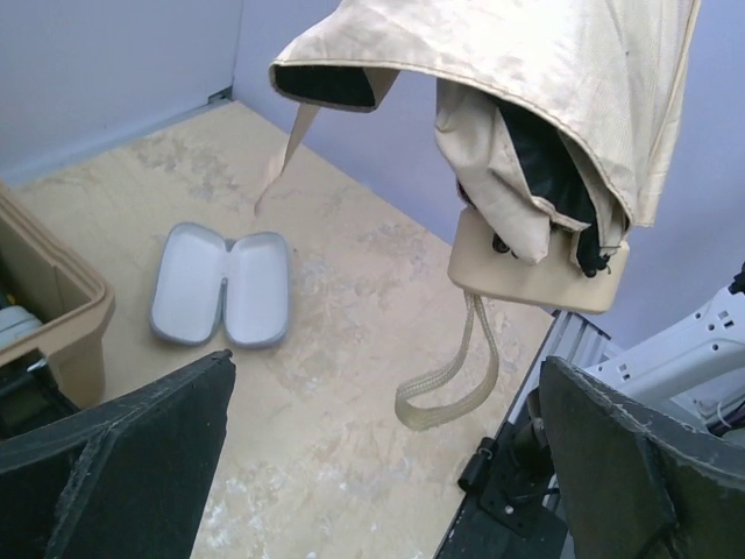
The lateral shift required before the jaws line up with the umbrella at <518, 105> is 1 inch to the right.
